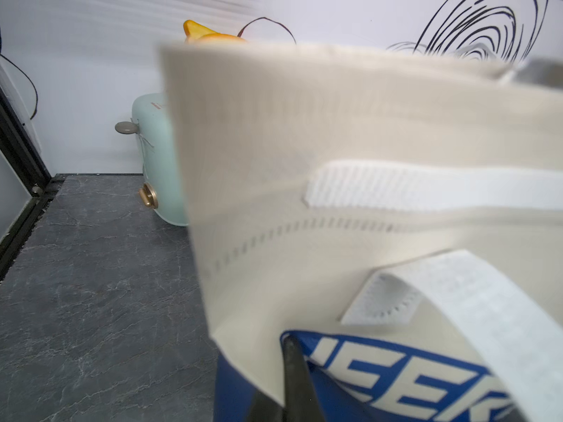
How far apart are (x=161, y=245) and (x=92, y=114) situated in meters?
0.262

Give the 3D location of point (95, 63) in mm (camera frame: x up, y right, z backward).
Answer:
(217, -293, -373)

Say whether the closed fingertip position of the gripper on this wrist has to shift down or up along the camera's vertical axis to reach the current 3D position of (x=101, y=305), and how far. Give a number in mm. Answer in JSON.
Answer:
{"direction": "down", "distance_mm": 56}

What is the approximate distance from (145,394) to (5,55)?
1.567 feet

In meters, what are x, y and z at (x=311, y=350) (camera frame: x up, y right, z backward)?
(-0.051, 0.012, -0.091)

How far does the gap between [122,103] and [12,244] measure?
0.847ft

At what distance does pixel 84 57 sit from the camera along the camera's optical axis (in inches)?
14.39

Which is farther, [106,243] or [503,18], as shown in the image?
[503,18]

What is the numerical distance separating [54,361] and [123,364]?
0.067 meters

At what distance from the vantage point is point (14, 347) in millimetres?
242

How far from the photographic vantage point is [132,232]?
0.364 m

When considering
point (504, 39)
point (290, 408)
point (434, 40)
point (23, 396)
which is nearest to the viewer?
point (290, 408)

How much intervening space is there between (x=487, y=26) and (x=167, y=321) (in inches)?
30.49

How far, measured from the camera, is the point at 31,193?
43.2 cm

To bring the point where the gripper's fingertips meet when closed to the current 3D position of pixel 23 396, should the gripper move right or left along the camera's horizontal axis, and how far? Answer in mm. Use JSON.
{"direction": "left", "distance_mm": 241}

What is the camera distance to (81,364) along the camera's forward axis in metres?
0.241

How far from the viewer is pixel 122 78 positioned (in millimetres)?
394

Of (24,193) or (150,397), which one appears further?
(24,193)

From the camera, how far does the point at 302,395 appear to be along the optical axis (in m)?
0.063

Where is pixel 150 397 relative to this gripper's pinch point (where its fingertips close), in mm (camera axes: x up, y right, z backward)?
(-123, -131, -137)

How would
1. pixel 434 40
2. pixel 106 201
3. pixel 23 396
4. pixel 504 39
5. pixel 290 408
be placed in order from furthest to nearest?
pixel 504 39
pixel 434 40
pixel 106 201
pixel 23 396
pixel 290 408

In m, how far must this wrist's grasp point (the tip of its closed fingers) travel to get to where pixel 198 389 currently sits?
0.211

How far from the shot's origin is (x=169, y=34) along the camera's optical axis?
37.4 centimetres

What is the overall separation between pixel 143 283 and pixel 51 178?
1.063 ft

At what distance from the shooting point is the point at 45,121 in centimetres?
40.3

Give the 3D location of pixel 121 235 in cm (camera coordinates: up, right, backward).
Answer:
(-3.5, -24.3, -35.7)

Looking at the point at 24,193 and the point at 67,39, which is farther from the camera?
the point at 24,193
